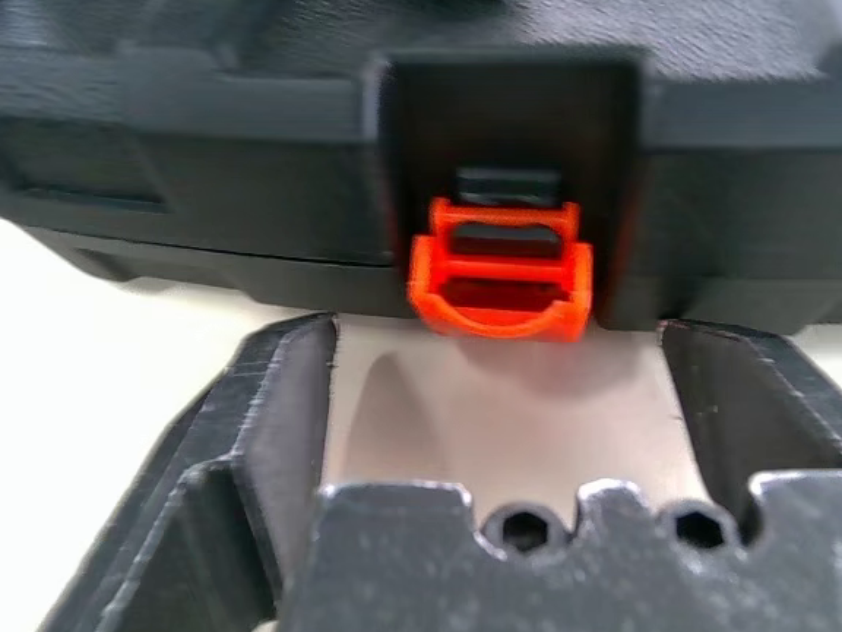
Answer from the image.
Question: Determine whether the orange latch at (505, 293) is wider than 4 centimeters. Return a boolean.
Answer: false

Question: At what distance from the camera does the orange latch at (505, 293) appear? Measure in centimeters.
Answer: Estimated at 9.9 centimeters.

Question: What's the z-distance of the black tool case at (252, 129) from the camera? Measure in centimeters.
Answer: Maybe 8.1 centimeters.

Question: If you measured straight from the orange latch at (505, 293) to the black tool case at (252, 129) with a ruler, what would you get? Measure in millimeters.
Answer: About 47 millimeters.

